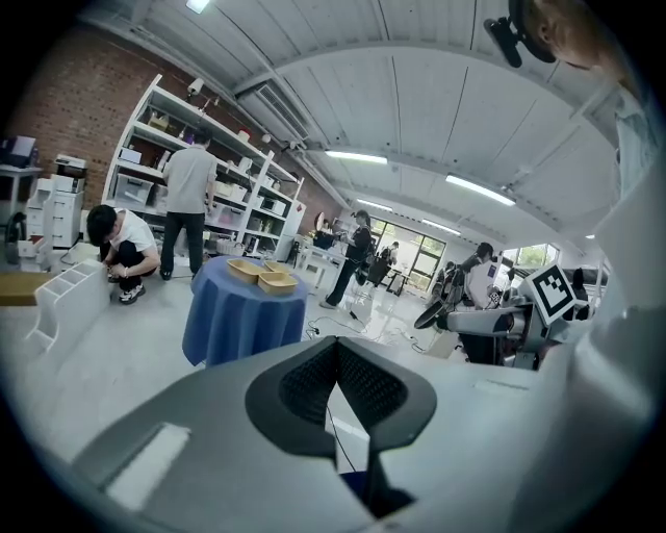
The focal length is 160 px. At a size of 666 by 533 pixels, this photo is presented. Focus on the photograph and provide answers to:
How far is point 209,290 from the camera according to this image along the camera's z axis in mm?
468

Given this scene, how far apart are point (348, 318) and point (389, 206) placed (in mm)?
3770

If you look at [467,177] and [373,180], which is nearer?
[467,177]

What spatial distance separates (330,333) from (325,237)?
3.951 feet

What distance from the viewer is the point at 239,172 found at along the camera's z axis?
1.867 m

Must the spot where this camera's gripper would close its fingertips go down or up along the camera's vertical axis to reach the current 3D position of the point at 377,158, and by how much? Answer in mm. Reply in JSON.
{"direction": "up", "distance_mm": 1753}

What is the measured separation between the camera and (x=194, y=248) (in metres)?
1.319

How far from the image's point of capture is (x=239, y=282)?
1.805 feet

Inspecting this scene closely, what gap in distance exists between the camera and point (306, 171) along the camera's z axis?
385.8 centimetres

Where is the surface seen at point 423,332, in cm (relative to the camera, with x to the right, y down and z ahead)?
(155.7, 125.2, 246.7)

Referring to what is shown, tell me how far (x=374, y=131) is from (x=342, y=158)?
136.1cm

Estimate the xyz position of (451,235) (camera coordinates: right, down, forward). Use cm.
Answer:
(373.1, -87.3, 439.6)

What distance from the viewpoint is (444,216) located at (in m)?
3.689

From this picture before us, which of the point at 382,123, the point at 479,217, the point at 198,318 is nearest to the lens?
the point at 198,318

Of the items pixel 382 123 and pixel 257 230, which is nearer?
pixel 382 123

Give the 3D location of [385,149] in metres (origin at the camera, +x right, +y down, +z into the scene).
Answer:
(0.896, -2.049, 2.410)

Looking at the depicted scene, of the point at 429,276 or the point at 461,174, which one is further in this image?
the point at 429,276

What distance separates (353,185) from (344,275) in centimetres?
348.3

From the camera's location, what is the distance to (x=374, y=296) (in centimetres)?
380.2

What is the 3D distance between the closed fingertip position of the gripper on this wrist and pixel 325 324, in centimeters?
175.4

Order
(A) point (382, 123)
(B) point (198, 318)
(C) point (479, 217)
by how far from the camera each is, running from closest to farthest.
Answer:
(B) point (198, 318) < (A) point (382, 123) < (C) point (479, 217)

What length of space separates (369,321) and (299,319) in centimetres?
185.6

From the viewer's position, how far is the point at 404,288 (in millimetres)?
4793

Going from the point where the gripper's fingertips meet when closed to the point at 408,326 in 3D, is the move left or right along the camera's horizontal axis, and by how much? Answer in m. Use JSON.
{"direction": "right", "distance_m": 1.290}

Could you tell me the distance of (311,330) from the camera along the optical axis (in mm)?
1502

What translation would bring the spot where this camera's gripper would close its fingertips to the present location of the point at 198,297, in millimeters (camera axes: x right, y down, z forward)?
(-521, 76, 360)

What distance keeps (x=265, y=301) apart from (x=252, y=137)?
319.9cm
